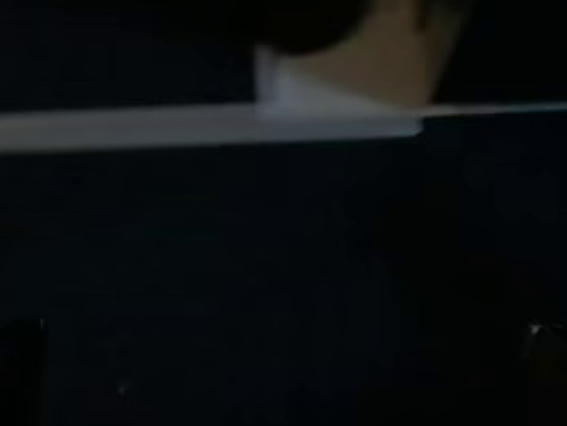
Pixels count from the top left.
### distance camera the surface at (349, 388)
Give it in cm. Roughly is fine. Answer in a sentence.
The estimated depth of the surface at (349, 388) from the camera is 63cm.

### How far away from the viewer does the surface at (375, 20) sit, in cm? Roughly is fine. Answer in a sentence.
The z-distance from the camera to the surface at (375, 20) is 63cm.

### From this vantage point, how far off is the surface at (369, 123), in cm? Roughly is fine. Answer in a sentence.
The range from the camera to the surface at (369, 123) is 64cm.

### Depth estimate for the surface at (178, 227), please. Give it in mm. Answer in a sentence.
Looking through the camera, the surface at (178, 227) is about 651mm away.

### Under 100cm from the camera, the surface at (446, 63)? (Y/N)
Y

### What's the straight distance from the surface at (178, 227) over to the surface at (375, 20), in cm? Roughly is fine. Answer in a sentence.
Measured in 3D, the distance from the surface at (178, 227) to the surface at (375, 20) is 21cm.

